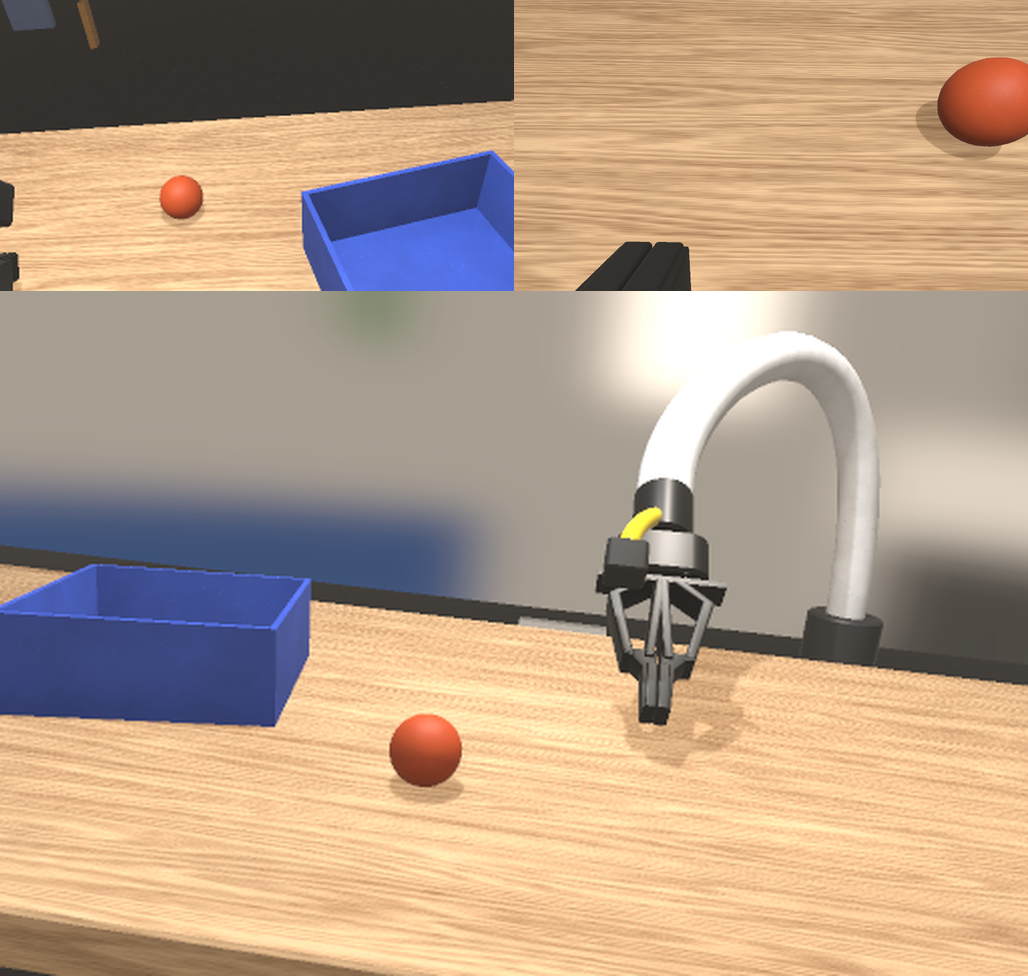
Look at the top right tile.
Operator: Is the ball @ <986, 101> left or right of the gripper, and by how much (inches)?
Robot: 4.9 inches to the right to line up with the ball @ <986, 101>.
Operator: How far does the arm still need to advance before the fingertips are even with the ball @ <986, 101> (inches)?
Robot: 2.1 inches from the fingertips.
